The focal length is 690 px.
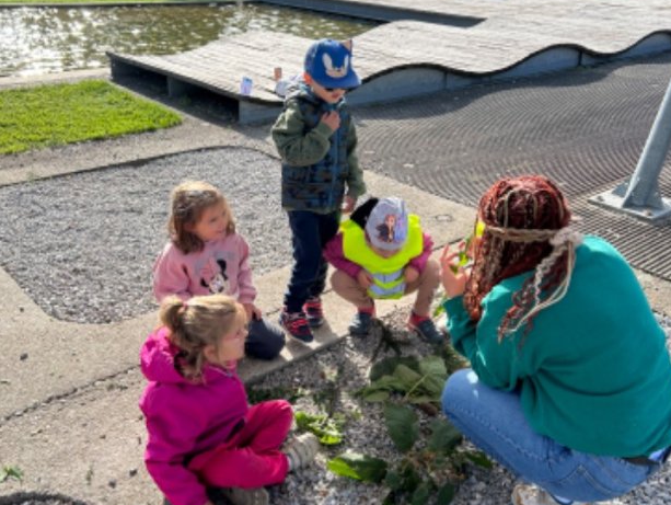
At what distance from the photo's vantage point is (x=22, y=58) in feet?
38.5

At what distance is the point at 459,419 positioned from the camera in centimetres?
278

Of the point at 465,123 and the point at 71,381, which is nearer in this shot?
the point at 71,381

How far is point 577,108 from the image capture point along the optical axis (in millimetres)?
9031

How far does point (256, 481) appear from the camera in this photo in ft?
8.96

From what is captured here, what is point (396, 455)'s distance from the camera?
3.09 m

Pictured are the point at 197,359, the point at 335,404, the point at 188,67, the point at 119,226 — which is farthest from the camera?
the point at 188,67

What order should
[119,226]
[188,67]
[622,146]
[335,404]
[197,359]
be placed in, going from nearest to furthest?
[197,359]
[335,404]
[119,226]
[622,146]
[188,67]

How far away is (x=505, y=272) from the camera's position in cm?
240

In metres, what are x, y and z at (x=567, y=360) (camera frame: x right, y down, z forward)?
(0.78, 0.36, 2.30)

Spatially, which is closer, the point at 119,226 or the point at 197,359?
the point at 197,359

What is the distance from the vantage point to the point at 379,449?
312 cm

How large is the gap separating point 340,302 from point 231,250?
1091mm

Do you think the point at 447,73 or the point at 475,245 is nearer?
the point at 475,245

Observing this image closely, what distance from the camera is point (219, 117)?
817cm

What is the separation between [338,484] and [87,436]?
1.17 meters

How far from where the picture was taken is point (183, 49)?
1309cm

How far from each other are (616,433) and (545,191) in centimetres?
86

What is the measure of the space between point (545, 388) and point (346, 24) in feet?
50.8

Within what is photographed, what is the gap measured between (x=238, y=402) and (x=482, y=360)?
0.99 m

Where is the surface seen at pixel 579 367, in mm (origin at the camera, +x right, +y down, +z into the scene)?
(810, 382, 2286)

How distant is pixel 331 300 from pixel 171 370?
1.90m

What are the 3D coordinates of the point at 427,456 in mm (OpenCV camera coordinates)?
(401, 887, 2998)
